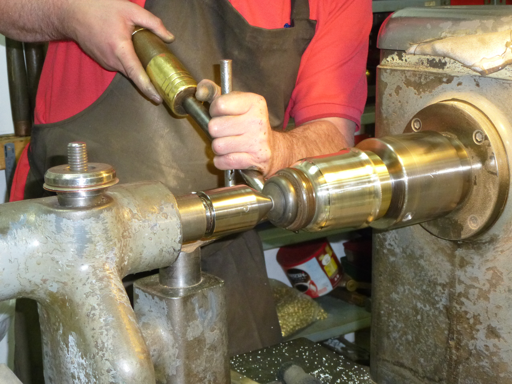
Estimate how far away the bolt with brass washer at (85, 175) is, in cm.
76.0
